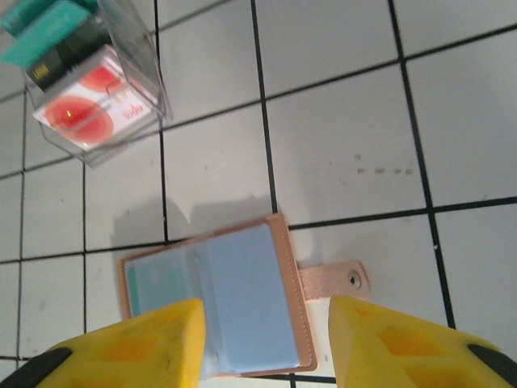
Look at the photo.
the short tan strap at pixel (325, 280) left-right offset from the fingertips ... right by 42 mm
the teal credit card at pixel (63, 15) horizontal offset from tool tip ... left by 153 mm
axial distance tip to the teal credit card at pixel (63, 15) ... 212 mm
the short tan strap at pixel (325, 280) forward separation from the fingertips along the approach axis ... 96 mm
Vertical direction from the gripper's centerline to the teal credit card at pixel (63, 15) in wrist view ... up
